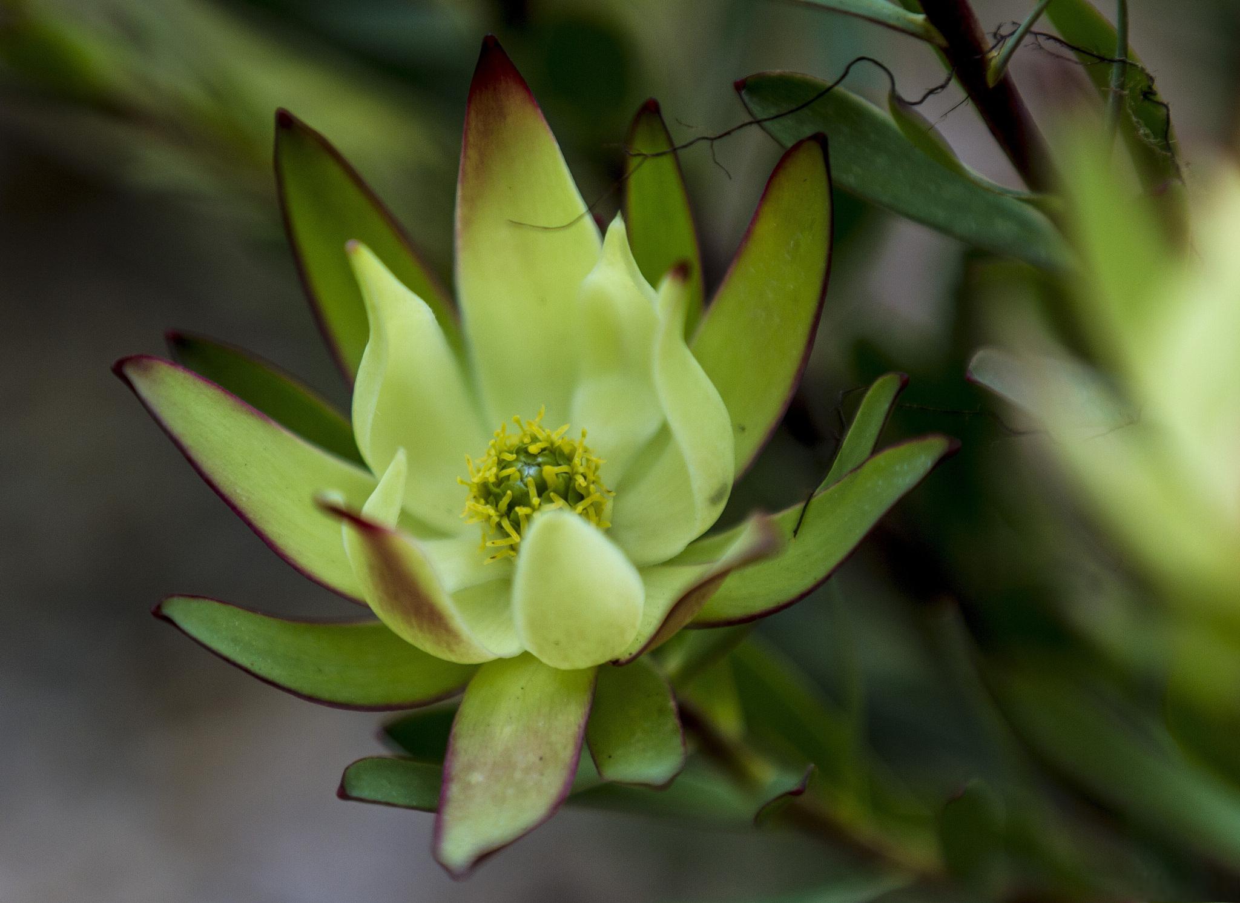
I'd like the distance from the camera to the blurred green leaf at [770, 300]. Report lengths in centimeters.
Around 17.4 cm
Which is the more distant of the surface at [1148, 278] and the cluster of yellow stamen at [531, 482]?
The cluster of yellow stamen at [531, 482]
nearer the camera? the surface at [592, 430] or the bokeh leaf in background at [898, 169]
The bokeh leaf in background at [898, 169]
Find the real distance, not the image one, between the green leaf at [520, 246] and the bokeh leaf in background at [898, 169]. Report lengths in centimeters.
Around 4.4 cm
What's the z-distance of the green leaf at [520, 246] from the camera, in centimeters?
Around 18.7 cm
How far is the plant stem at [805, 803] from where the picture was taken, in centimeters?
Around 20.9 cm
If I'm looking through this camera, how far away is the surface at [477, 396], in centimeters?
Around 20.3 cm
